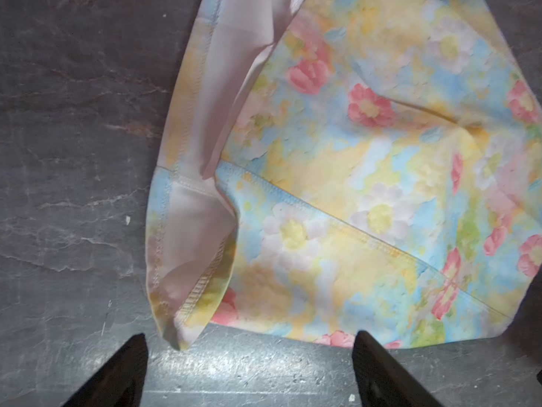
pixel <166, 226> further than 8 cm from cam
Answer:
Yes.
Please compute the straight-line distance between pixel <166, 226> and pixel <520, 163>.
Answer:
Straight line: 34.9 cm.
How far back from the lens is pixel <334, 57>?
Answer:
About 21.3 cm from the camera.
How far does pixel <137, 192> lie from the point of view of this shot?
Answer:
Close to 18.4 cm.
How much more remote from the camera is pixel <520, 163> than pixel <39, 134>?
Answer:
By about 11.6 cm.
